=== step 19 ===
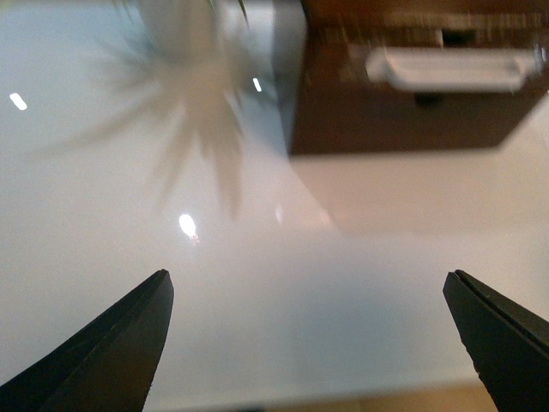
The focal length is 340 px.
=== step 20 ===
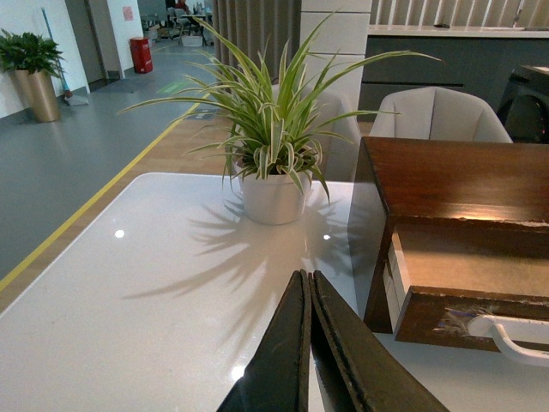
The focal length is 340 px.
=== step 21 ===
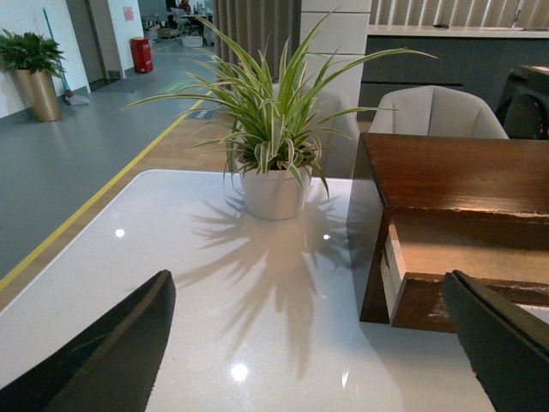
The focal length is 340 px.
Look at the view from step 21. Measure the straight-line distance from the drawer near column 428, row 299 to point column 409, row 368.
16.8 centimeters
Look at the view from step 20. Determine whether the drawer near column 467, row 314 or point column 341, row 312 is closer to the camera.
Point column 341, row 312
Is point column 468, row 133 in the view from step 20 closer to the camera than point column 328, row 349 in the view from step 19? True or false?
False
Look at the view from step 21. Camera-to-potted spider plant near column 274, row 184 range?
66.3 centimeters
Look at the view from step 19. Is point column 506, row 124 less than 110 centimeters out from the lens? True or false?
True
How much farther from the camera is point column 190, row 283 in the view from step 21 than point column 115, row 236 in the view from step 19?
15.6 centimeters
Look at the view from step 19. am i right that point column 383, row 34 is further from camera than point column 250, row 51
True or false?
False
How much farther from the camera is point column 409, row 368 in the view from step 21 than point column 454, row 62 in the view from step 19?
6.9 centimeters
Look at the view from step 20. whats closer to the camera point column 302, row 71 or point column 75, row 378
Point column 75, row 378
